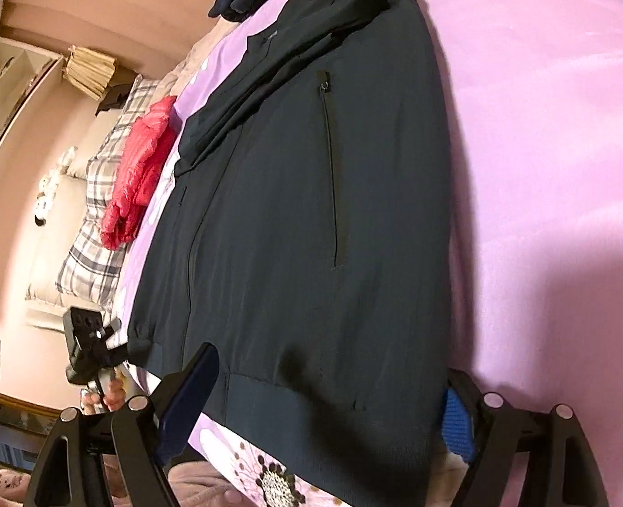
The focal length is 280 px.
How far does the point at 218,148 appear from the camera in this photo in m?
0.392

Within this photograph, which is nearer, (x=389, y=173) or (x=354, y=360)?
(x=354, y=360)

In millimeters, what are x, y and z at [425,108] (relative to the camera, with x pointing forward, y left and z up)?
(130, -62, 81)

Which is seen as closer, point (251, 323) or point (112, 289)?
point (251, 323)

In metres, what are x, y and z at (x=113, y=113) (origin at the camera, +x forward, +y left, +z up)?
(1.173, 1.159, 0.839)

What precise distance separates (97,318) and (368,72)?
0.512 metres

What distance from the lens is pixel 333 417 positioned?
0.333ft

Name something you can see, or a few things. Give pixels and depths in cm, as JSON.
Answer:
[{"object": "plaid pillow", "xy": [94, 228], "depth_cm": 91.3}, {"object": "red garment", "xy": [139, 165], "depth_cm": 74.6}]

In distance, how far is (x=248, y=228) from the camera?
0.217m

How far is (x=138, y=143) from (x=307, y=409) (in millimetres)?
986

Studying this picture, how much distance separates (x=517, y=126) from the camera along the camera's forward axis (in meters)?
0.102

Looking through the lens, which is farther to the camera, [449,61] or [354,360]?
[449,61]

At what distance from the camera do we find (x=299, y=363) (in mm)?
129

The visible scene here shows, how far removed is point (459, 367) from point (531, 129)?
11.9cm

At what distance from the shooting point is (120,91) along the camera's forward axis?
46.06 inches

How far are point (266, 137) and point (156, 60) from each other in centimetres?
176.9

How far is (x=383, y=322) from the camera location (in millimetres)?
107

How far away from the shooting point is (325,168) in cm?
17.6
